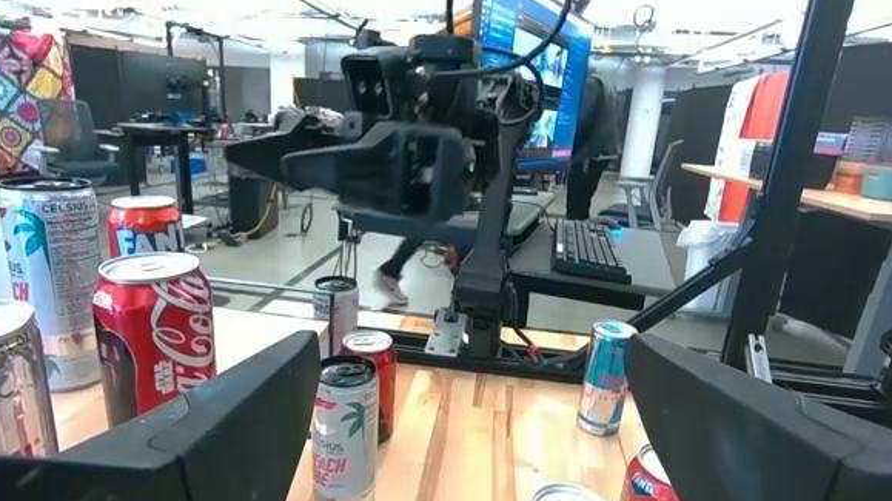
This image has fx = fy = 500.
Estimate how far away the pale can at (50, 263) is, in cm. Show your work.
Real span ≈ 15.6 cm
Edges: (47, 178), (56, 390)
Span in pixels = √((56 − 47)² + (390 − 178)²) = 212 px
Depth = focal length × real span / span in pixels = 500 × 15.6 / 212 = 36.8 cm
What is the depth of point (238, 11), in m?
4.992
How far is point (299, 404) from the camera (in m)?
0.093
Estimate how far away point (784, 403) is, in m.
0.072
